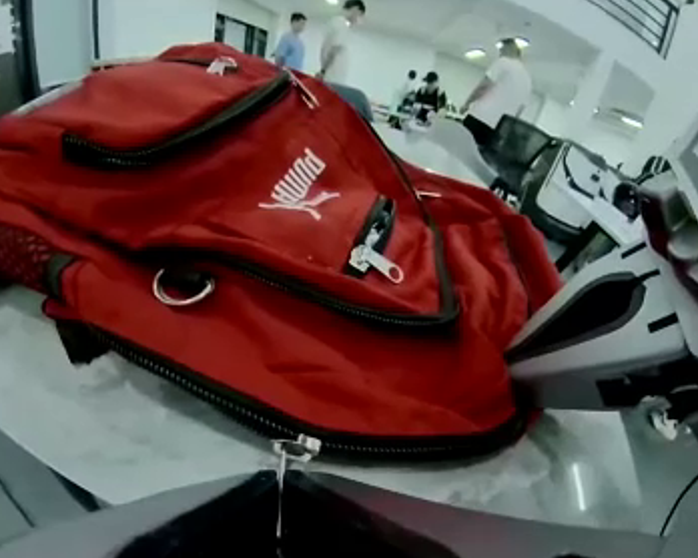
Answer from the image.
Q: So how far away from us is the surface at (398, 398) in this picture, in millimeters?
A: That's 125 mm.
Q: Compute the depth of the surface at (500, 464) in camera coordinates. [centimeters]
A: That's 13.8 cm.
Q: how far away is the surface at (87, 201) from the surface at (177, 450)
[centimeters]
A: approx 12.8 cm
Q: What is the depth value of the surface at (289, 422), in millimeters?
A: It's about 114 mm away.
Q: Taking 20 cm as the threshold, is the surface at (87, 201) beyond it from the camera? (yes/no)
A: no
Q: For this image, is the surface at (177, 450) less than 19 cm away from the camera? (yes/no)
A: yes
